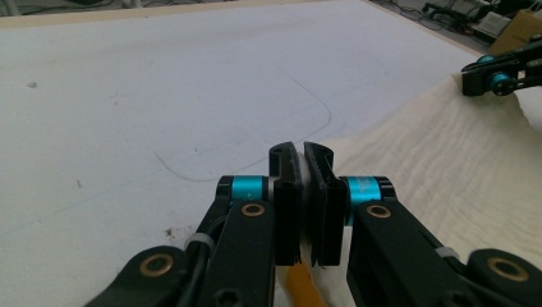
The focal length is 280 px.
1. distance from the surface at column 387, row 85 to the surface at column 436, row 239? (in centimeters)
27.2 cm
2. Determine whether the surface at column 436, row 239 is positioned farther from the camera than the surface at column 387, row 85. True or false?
False
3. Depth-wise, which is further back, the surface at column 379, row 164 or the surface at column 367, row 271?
The surface at column 379, row 164
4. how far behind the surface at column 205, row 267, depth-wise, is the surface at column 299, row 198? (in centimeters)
2.1 cm
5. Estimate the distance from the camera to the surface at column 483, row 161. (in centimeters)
22.7 cm
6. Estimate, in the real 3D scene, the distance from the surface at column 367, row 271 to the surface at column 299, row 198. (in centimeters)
2.6 cm
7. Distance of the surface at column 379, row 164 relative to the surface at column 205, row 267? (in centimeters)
16.8 cm
